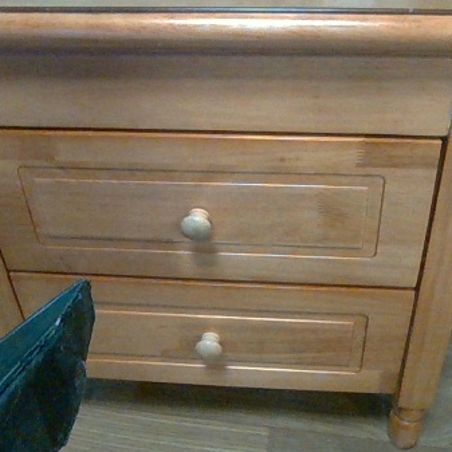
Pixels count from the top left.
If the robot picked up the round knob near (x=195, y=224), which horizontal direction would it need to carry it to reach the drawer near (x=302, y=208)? right
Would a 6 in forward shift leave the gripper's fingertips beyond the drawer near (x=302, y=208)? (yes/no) No.
